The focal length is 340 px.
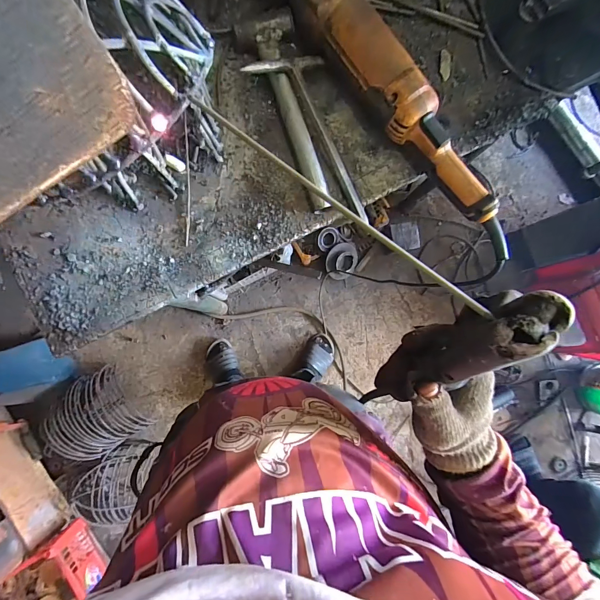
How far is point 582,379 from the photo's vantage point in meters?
1.254

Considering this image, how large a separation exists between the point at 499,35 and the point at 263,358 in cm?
108.4

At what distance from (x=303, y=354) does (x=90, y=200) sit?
38.66 inches

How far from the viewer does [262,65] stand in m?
0.368

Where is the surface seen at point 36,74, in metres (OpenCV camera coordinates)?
(-0.084, -0.072, 0.109)

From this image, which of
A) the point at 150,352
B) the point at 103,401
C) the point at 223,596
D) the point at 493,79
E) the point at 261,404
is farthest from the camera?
the point at 150,352

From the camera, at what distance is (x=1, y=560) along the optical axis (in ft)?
2.960

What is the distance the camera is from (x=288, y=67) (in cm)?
38.5

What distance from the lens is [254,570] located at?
0.175 meters

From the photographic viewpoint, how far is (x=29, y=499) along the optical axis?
101.7 centimetres

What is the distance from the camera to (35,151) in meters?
0.119

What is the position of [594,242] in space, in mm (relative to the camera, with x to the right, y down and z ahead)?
(897, -176, 1037)

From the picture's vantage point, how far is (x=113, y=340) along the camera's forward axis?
1.249 meters

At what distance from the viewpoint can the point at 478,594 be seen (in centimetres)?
18.6

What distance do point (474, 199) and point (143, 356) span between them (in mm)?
1205

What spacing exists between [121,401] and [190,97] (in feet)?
3.665

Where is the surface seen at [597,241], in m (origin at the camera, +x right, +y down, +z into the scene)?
(0.899, -0.177, 1.027)

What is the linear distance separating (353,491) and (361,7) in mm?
461

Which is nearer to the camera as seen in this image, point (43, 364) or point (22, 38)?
point (22, 38)

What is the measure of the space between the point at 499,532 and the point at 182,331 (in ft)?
3.732

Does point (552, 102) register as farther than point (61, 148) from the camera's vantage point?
Yes

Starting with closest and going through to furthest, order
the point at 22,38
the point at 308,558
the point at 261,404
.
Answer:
the point at 22,38
the point at 308,558
the point at 261,404

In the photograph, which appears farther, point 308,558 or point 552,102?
point 552,102
